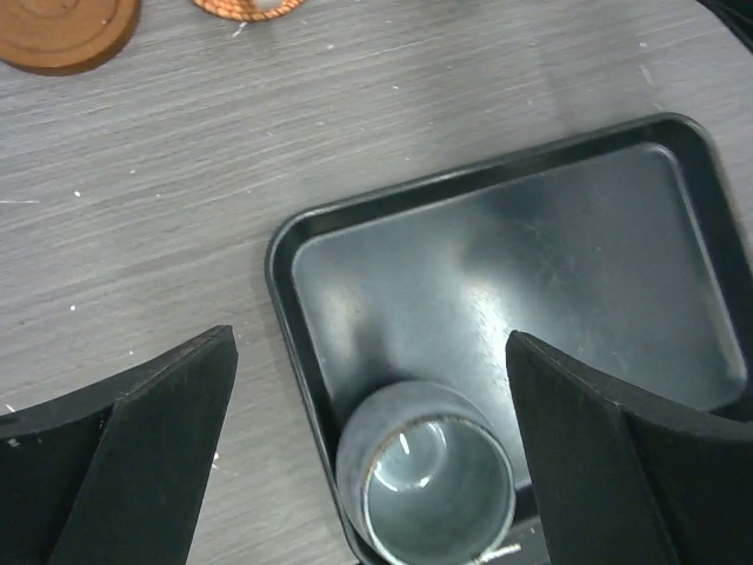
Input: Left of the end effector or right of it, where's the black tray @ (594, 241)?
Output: The black tray @ (594, 241)? right.
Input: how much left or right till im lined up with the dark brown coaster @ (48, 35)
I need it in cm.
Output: Probably 20 cm left.
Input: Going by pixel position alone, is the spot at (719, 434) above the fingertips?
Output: No.
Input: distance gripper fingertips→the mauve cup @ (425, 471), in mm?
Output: Something like 191 mm.
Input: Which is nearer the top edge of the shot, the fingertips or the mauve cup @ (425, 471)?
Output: The fingertips are closer to the top edge than the mauve cup @ (425, 471).
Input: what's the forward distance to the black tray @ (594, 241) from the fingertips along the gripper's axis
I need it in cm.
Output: Estimated 16 cm.
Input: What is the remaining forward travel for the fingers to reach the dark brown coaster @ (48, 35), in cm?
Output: Approx. 22 cm.
